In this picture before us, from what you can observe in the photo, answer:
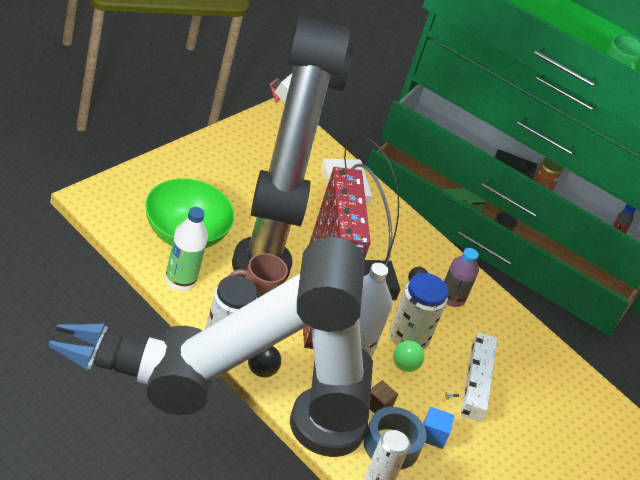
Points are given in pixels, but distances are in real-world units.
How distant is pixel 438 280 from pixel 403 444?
40.4cm

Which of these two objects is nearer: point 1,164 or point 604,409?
point 604,409

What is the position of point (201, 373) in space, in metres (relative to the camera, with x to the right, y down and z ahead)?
(-0.205, 0.231, 2.620)

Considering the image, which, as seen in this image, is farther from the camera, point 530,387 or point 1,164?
point 1,164

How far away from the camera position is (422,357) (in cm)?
289.6

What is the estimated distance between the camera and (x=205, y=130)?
3.285 m

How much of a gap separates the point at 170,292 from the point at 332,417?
1.495 feet

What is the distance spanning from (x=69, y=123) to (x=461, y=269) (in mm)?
1683

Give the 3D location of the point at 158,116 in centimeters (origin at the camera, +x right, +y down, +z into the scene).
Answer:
(-47.1, -36.1, 442.2)

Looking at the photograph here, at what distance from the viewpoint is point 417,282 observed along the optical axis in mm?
2890

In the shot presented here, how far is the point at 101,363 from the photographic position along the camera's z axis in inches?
104.01

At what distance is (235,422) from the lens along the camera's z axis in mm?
3699

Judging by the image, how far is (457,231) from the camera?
14.018ft

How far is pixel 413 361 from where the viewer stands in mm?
2885

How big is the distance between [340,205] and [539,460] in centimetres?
61.3

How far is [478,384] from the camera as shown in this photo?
289.2 centimetres

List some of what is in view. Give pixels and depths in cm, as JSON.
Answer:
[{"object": "jar", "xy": [419, 310], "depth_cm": 287.6}]

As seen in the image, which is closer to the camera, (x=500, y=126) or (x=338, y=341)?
(x=338, y=341)
